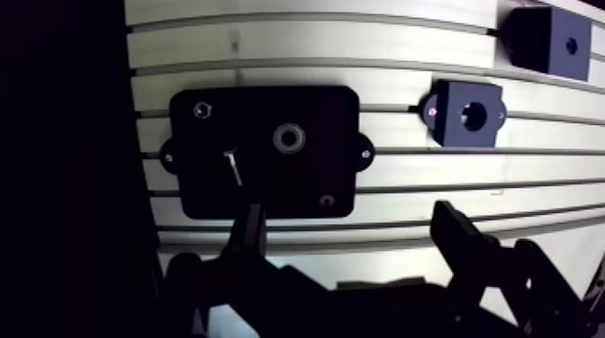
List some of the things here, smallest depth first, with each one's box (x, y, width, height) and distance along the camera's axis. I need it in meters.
1. black block with hole: [500, 7, 91, 74], 0.268 m
2. black block with hole: [422, 80, 85, 67], 0.346 m
3. silver metal bolt: [194, 102, 18, 18], 0.352 m

